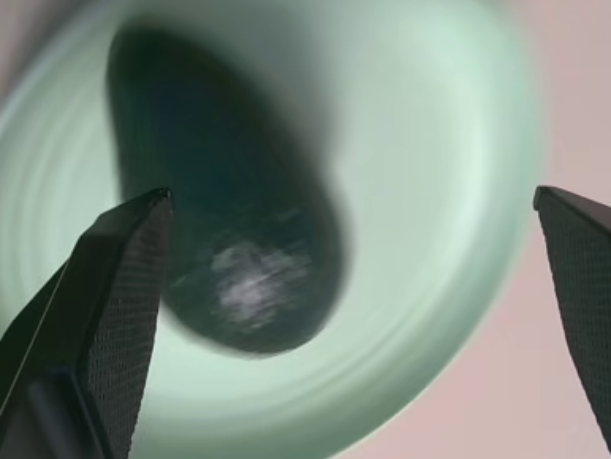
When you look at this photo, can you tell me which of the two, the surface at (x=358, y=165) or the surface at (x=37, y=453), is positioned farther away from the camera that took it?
The surface at (x=358, y=165).
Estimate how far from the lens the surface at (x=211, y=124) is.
6.4 inches.
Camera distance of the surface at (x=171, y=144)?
6.3 inches.
